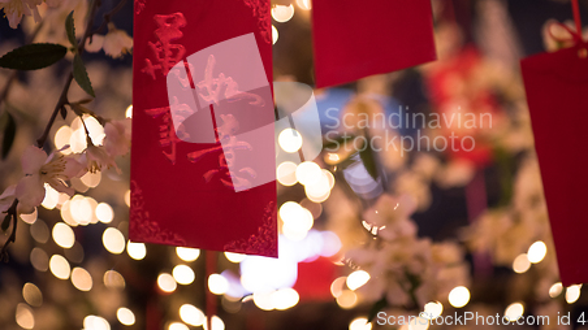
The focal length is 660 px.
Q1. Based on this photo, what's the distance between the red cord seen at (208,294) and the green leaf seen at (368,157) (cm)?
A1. about 14.4cm

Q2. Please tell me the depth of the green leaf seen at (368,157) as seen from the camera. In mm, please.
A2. about 474mm

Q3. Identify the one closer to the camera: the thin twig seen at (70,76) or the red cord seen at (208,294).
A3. the thin twig

